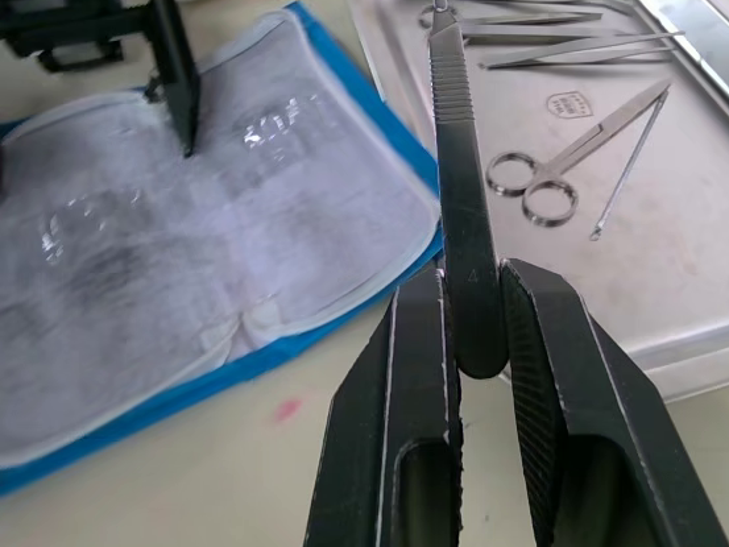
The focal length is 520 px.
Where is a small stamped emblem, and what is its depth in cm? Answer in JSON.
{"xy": [570, 106], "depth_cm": 26.7}
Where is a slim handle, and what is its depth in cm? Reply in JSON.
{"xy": [458, 187], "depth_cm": 10.9}
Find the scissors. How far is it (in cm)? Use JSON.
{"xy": [580, 153], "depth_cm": 24.8}
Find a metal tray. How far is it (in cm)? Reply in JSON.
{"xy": [686, 218], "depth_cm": 23.0}
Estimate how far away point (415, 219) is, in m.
0.210
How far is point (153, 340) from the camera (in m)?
0.187
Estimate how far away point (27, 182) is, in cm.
22.6
